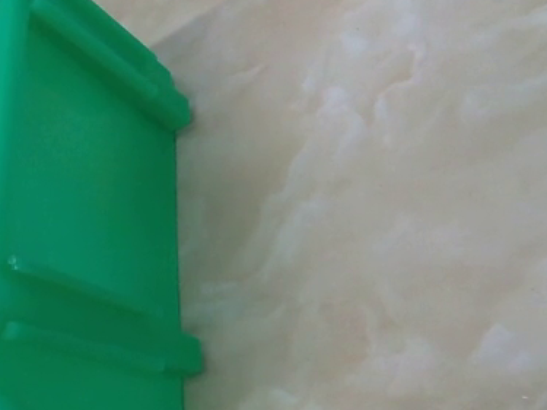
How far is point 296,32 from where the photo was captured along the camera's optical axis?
0.203m

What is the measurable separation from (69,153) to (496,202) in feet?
0.363

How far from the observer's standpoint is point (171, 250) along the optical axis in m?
0.190

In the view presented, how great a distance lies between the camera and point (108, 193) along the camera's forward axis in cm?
16.5

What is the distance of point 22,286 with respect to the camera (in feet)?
0.386

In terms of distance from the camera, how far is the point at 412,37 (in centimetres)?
17.7

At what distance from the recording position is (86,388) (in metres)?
0.129

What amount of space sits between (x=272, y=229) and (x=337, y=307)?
1.35 inches

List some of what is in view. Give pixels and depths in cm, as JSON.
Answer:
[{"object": "green container", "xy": [75, 339], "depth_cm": 12.5}]

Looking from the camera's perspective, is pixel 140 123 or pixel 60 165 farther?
pixel 140 123

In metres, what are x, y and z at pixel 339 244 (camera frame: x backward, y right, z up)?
(-0.163, 0.018, -0.011)

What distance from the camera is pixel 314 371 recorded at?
152 mm

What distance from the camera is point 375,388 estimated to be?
0.142 metres

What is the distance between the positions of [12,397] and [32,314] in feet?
0.059

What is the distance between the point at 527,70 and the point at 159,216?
0.115 meters

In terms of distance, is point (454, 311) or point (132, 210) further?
point (132, 210)

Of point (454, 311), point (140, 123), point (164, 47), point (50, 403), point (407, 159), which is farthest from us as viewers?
point (164, 47)

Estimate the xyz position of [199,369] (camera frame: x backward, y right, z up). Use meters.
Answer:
(-0.167, -0.022, -0.049)
